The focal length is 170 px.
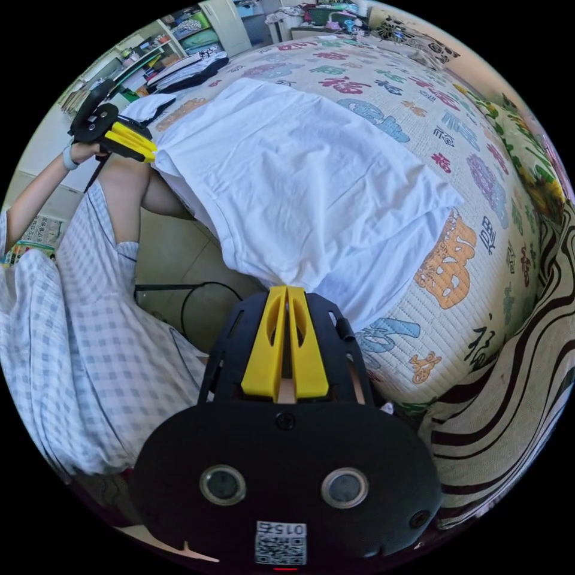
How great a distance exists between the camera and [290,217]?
0.18 meters

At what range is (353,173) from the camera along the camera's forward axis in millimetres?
174

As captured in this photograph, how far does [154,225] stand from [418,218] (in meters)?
1.14

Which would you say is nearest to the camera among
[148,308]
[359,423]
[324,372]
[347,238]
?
[359,423]

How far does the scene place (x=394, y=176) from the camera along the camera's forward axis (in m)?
0.17

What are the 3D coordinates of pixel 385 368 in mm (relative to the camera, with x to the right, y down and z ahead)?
(136, 104, 192)

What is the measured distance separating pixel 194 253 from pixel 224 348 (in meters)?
0.82

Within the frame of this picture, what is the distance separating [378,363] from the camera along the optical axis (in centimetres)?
19.6

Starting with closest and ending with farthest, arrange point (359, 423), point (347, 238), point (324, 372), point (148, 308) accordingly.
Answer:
1. point (359, 423)
2. point (324, 372)
3. point (347, 238)
4. point (148, 308)

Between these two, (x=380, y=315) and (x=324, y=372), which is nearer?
(x=324, y=372)

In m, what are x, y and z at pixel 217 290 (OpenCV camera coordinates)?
(-0.314, -0.002, 0.739)

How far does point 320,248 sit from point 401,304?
0.12 meters

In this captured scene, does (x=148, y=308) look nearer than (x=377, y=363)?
No

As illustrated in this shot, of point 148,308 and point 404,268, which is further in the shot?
point 148,308

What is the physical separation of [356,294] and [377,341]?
70 millimetres

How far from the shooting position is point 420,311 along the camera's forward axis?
0.17 metres

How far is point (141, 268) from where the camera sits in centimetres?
77.4

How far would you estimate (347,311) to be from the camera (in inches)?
7.27

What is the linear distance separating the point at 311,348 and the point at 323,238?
0.436 feet

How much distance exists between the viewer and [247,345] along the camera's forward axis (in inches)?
2.97

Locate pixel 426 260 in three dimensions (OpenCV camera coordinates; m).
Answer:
(0.187, -0.041, 0.175)

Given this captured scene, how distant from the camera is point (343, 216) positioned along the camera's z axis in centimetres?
17.3

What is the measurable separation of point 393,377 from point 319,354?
0.20 metres
